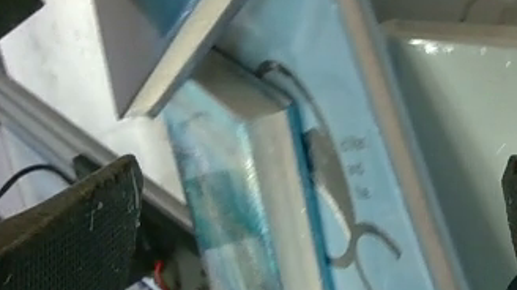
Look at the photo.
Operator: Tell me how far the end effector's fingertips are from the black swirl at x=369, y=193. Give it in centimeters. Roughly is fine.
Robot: 6 cm
